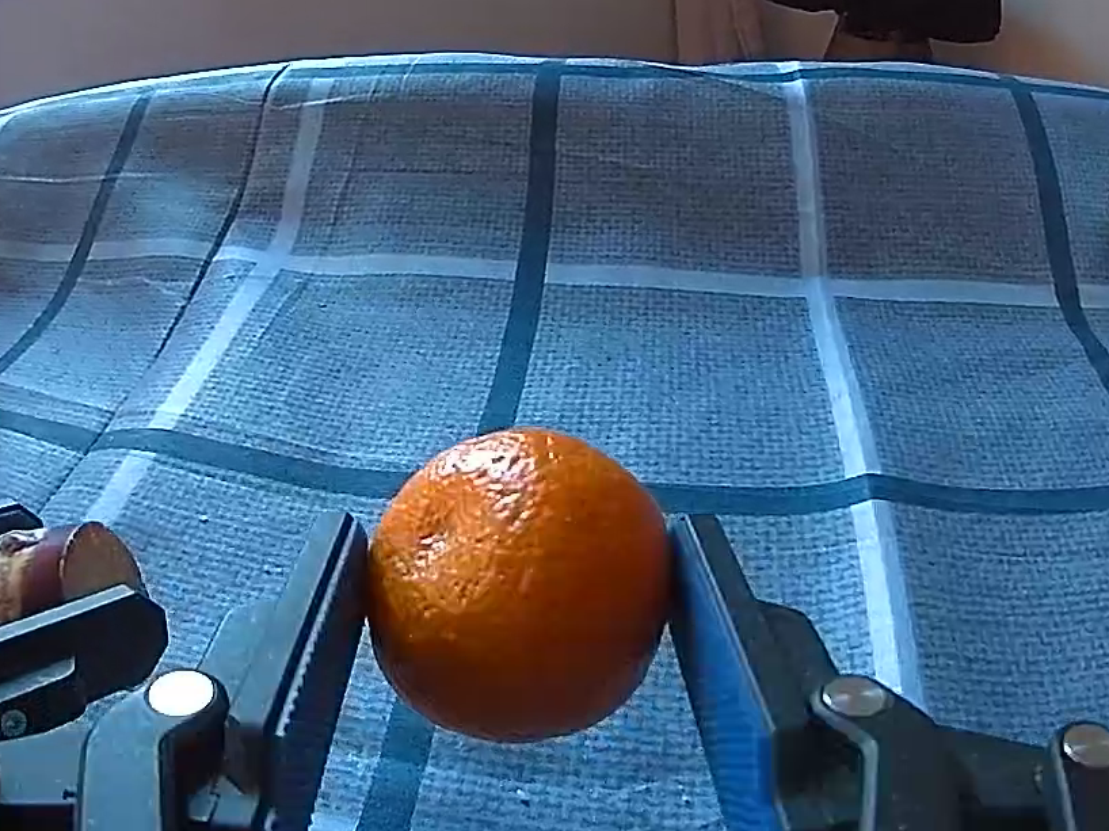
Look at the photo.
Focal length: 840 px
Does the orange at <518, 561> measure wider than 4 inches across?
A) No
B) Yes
A
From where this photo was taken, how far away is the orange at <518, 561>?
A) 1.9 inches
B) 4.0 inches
B
